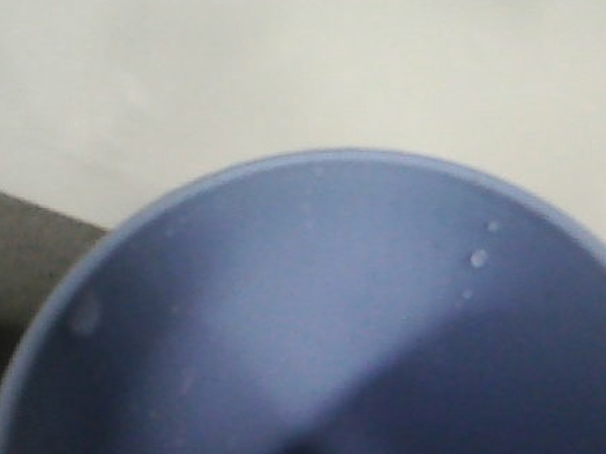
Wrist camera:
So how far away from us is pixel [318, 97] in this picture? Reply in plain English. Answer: From the viewpoint of this photo, pixel [318, 97] is 39.3 cm away.
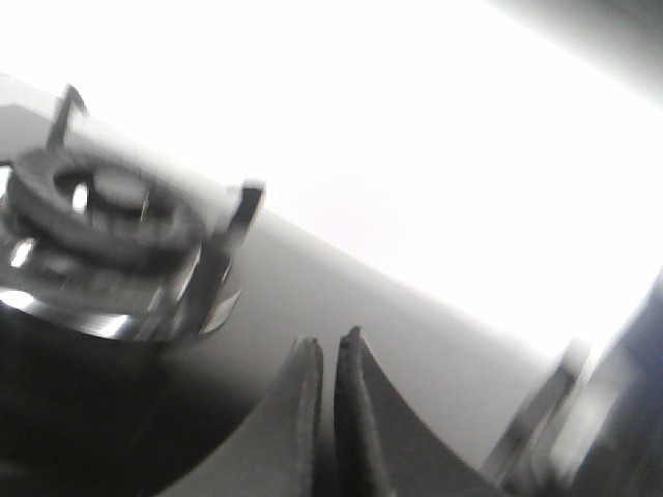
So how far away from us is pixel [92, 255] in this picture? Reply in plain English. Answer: From the viewpoint of this photo, pixel [92, 255] is 27.0 cm away.
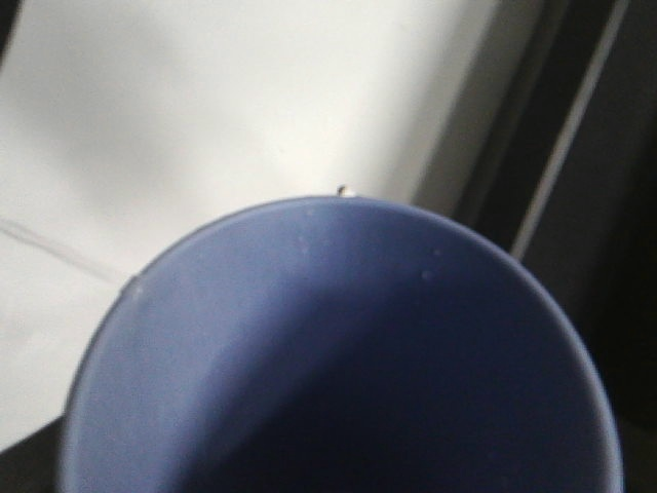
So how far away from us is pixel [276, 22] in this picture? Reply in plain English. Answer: From the viewpoint of this photo, pixel [276, 22] is 31.7 cm away.
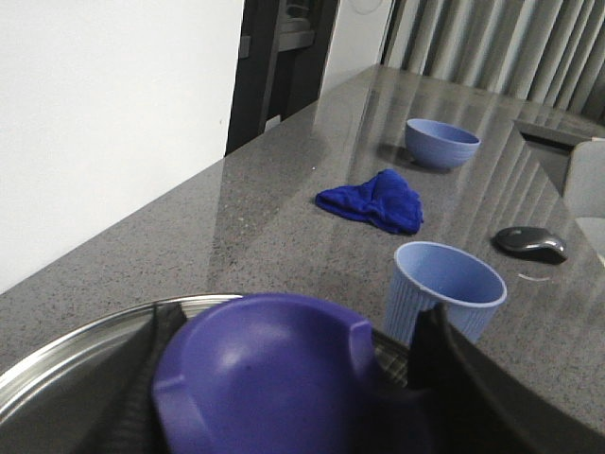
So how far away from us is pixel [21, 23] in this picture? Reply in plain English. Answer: From the viewpoint of this photo, pixel [21, 23] is 31.8 cm away.
